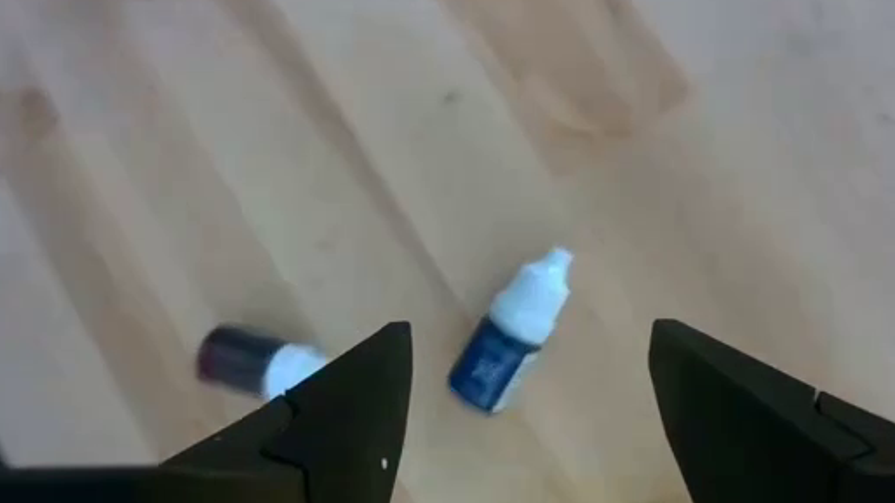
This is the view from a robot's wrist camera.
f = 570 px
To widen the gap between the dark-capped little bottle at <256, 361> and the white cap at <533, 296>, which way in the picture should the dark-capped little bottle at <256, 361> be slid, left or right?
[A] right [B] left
B
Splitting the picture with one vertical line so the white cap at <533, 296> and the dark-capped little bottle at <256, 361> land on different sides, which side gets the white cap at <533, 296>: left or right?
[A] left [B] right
B
